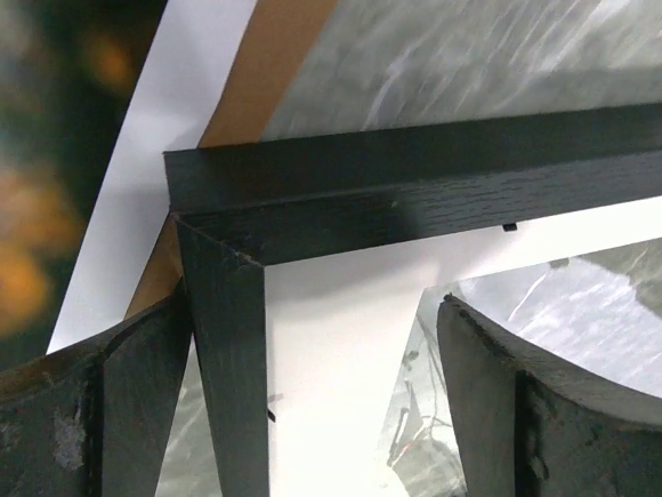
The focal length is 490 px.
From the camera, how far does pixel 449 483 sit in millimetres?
342

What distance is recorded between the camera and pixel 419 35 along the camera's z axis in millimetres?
119

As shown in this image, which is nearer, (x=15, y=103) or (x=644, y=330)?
(x=15, y=103)

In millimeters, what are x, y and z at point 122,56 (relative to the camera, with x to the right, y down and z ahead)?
(-42, -39, 99)

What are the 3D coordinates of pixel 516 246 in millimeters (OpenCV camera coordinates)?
(55, -1, 146)

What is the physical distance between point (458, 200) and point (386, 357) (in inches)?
2.60

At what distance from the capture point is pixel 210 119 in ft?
0.38

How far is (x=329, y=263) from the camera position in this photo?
125 millimetres

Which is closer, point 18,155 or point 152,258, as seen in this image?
point 18,155

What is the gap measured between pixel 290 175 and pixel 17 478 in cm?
7.4

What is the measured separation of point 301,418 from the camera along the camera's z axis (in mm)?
171

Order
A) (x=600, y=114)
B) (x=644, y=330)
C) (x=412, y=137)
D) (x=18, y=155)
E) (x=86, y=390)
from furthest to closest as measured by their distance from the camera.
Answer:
(x=644, y=330), (x=600, y=114), (x=412, y=137), (x=18, y=155), (x=86, y=390)

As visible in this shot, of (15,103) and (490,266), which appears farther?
(490,266)

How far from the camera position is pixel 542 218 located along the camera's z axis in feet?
0.46

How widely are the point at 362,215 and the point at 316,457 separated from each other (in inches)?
4.82

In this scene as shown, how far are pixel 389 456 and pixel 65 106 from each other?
0.804ft

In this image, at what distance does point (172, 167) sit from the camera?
4.38 inches

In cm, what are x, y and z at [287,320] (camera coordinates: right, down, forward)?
(-1.2, 1.9, 13.4)

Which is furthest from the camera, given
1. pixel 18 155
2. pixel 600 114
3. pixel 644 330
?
pixel 644 330

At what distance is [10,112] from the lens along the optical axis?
3.91 inches

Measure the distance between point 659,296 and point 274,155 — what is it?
0.24 m

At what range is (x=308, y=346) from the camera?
146mm

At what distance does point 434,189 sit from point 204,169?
2.09 inches
